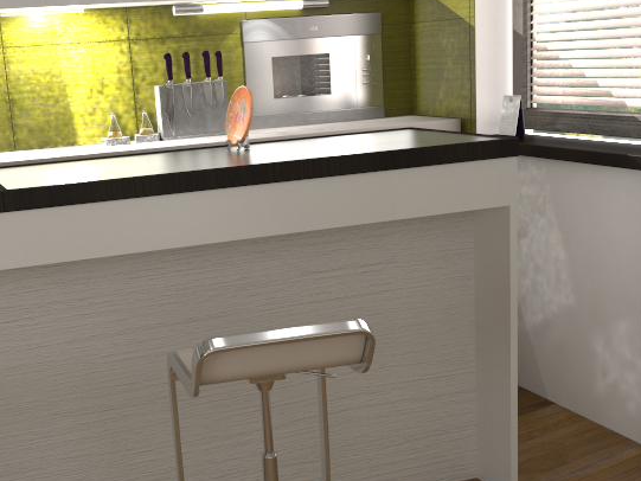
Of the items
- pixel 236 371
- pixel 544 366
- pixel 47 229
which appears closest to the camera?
pixel 236 371

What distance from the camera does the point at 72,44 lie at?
4.34 m

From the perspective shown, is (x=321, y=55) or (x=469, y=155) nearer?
(x=469, y=155)

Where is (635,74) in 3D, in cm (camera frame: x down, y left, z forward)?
(-58, -111, 385)

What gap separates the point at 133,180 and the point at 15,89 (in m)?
1.83

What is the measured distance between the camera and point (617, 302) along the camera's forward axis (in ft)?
12.3

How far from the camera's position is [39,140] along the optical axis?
4.34m

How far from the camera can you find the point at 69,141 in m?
4.39

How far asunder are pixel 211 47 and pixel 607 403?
2198 millimetres

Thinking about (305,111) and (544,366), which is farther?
(305,111)

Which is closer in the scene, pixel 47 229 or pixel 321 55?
pixel 47 229

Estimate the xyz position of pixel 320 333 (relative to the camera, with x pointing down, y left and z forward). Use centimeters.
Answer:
(20, 0, 222)

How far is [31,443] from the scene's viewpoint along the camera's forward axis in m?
2.88

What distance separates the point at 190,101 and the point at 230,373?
237 centimetres

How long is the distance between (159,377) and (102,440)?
0.24 m

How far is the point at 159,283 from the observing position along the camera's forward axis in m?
2.96

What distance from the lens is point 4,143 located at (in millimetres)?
4287

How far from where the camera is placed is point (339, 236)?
124 inches

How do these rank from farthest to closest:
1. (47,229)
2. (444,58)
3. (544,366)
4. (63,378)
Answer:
(444,58) → (544,366) → (63,378) → (47,229)

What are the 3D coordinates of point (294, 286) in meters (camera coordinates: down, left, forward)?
(0.14, 0.08, 3.13)

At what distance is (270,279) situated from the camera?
3092 millimetres

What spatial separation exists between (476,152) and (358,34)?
6.25 feet

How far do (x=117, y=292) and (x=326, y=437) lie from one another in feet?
2.37
